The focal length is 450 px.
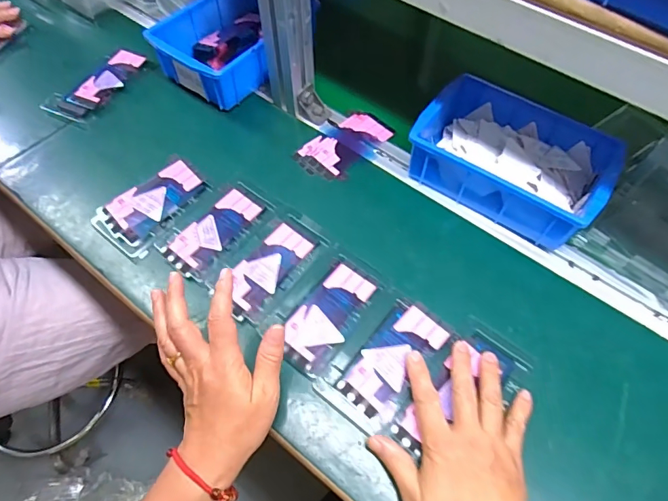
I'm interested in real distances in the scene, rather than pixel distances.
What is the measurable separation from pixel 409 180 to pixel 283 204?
0.153 m

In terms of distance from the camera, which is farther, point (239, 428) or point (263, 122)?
point (263, 122)

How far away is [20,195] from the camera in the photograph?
1.675ft

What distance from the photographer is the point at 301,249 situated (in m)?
0.473

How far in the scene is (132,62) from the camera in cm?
61.4

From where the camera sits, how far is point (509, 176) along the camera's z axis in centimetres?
49.2

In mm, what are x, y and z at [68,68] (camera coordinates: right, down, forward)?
(-390, -267, 660)

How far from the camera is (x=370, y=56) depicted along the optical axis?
2.609 feet

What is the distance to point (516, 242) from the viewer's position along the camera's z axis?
1.608 feet

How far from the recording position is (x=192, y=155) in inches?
21.06

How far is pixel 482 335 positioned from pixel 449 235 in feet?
0.390

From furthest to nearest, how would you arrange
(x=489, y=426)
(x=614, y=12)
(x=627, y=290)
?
(x=627, y=290), (x=489, y=426), (x=614, y=12)

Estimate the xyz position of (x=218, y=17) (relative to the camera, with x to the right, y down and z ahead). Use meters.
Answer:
(-0.162, -0.328, 0.631)

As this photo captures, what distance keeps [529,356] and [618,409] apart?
84mm

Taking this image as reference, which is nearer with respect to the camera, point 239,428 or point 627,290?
point 239,428

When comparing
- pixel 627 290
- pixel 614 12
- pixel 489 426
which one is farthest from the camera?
pixel 627 290

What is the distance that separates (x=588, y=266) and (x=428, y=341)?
20.0 centimetres

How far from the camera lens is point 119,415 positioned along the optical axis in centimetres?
106.3

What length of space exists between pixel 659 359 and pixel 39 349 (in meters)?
0.726

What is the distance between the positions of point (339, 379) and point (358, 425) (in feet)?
0.138

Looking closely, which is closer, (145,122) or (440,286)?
(440,286)

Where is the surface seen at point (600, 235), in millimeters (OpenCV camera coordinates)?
(273, -16, 461)

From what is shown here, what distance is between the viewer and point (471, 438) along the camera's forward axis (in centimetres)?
35.5
